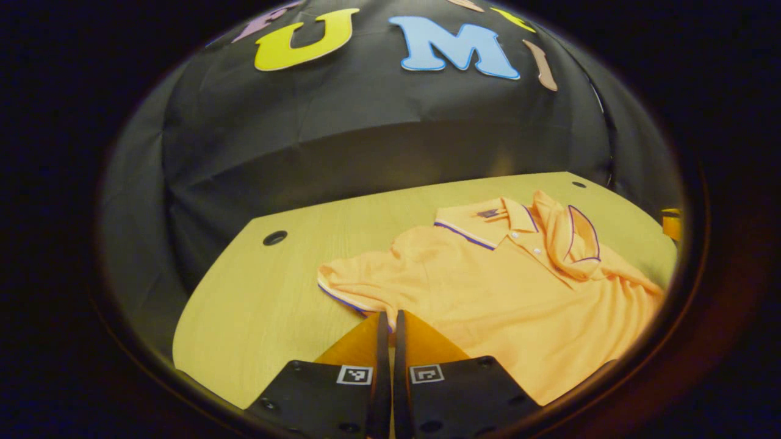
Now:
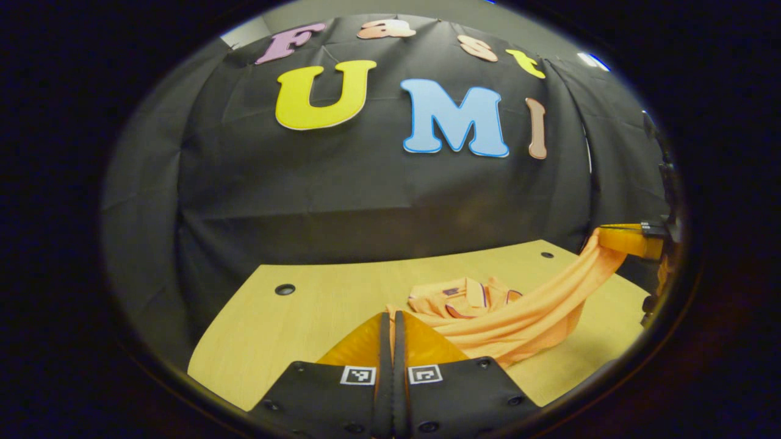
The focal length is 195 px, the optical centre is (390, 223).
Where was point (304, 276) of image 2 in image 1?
[298, 220]
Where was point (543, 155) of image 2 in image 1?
[554, 87]
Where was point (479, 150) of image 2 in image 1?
[488, 71]
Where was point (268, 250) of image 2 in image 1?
[257, 199]
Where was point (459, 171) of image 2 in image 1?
[470, 88]
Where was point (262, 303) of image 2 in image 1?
[249, 259]
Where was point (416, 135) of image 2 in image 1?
[414, 56]
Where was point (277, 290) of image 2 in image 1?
[266, 241]
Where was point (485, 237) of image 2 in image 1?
[508, 164]
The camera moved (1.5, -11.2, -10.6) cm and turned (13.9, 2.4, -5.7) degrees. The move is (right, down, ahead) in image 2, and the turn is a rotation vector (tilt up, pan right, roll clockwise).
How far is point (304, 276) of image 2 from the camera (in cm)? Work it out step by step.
Same point in image 1: (298, 220)
Lens distortion: too large to triangulate
Estimated depth ≈ 55.2 cm
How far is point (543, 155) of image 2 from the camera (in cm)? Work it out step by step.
Same point in image 1: (554, 87)
Lens distortion: too large to triangulate
Estimated depth ≈ 59.2 cm
